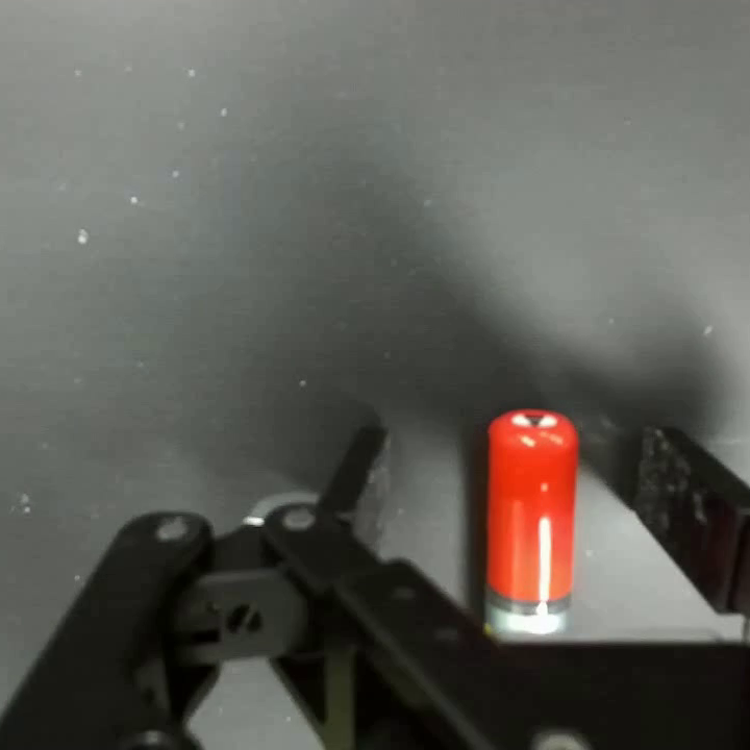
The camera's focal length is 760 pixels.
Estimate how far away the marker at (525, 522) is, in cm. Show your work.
Physical span ~ 1.8 cm
Edge pixels: (487, 522), (574, 523)
Apparent span = sqrt((574 - 487)**2 + (523 - 522)**2) = 87 px
Depth = focal length * physical span / apparent span = 760 * 1.8 / 87 = 15.7 cm
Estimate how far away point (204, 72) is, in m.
0.15
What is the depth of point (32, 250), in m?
0.15
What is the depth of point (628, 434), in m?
0.17
